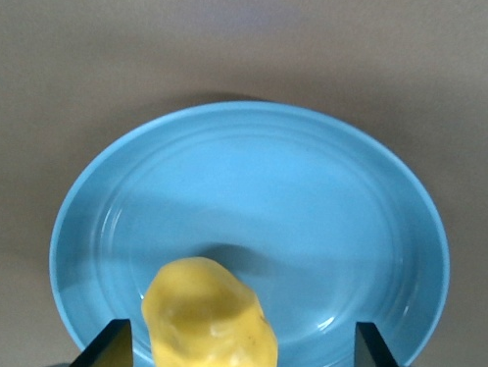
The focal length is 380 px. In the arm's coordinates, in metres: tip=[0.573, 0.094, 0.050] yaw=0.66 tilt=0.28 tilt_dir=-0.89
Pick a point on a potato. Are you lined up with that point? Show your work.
Potato: pixel (214, 346)
Going straight down, the gripper lands at: (247, 313)
Gap right in the image: about -0.015 m
Gap up in the image: about -0.008 m
Image right, in the arm's axes = (cos(yaw), sin(yaw)) = (cos(0.66), sin(0.66)) = (0.790, 0.613)
Image up, in the arm's axes = (-sin(yaw), cos(yaw)) = (-0.613, 0.790)
Move = gap right * image right + gap up * image up = -0.015 * (0.790, 0.613) + (-0.008) * (-0.613, 0.790) = (-0.007, -0.016) m
Target = tip + move = (0.573, 0.094) + (-0.007, -0.016) = (0.566, 0.078) m
Length of the move = sqrt((-0.007)^2 + (-0.016)^2) = 0.017 m
Lined up (within 0.02 m)? 0.017 < 0.02, so yes
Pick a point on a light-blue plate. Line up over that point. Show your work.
Light-blue plate: pixel (349, 211)
Going straight down, the gripper lands at: (247, 313)
Gap right in the image: about 0.051 m
Gap up in the image: about 0.035 m
Image right, in the arm's axes = (cos(yaw), sin(yaw)) = (cos(0.66), sin(0.66)) = (0.790, 0.613)
Image up, in the arm's axes = (-sin(yaw), cos(yaw)) = (-0.613, 0.790)
Move = gap right * image right + gap up * image up = 0.051 * (0.790, 0.613) + 0.035 * (-0.613, 0.790) = (0.019, 0.059) m
Target = tip + move = (0.573, 0.094) + (0.019, 0.059) = (0.592, 0.153) m
Length of the move = sqrt(0.019^2 + 0.059^2) = 0.062 m
Already lined up (within 0.02 m)? 0.062 >= 0.02, so no
